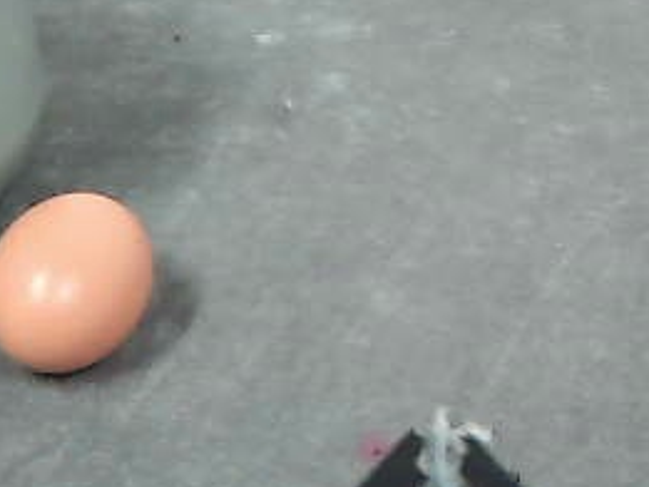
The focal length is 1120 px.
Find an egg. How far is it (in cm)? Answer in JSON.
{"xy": [68, 274], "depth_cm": 29.3}
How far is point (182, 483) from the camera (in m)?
0.280
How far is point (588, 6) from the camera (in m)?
0.563
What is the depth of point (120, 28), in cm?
50.4
